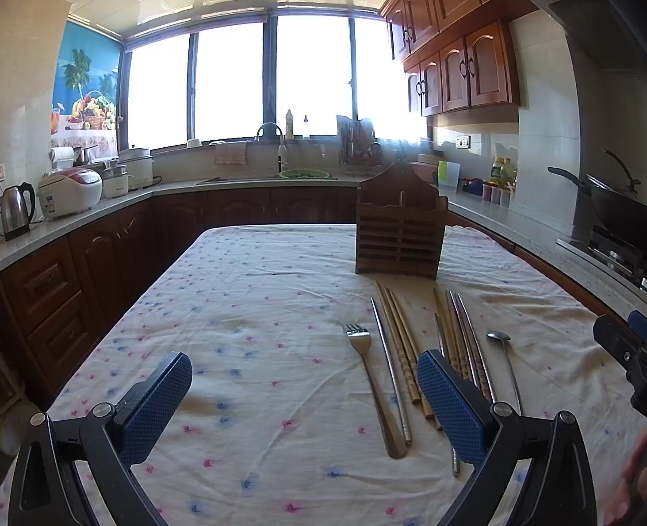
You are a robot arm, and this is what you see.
Prompt: Of the two, the slatted wooden utensil holder at pixel (x=399, y=235) and the steel fork at pixel (x=370, y=382), which is closest to the camera?
Response: The steel fork sits closer.

Prompt: What's the camera depth reading for the flowered tablecloth at pixel (x=245, y=319), in cm?
Response: Approximately 31.1 cm.

Prompt: Taking depth into account, what's the distance between the flowered tablecloth at pixel (x=245, y=319) and the steel fork at pixel (x=370, y=382), in cm?
Response: They're about 16.5 cm apart.

Prompt: what depth is the surface at (x=181, y=227) at
Answer in cm.
Response: Looks like 141.8 cm.

Prompt: Tell me the distance from the camera to the surface at (x=82, y=253). Answer in cm.
Response: I'd estimate 76.2 cm.

Prompt: depth of the surface at (x=118, y=225)
Answer in cm.
Response: Close to 101.9 cm.

Prompt: what depth is the surface at (x=503, y=325) at
Answer in cm.
Response: Looks like 30.6 cm.

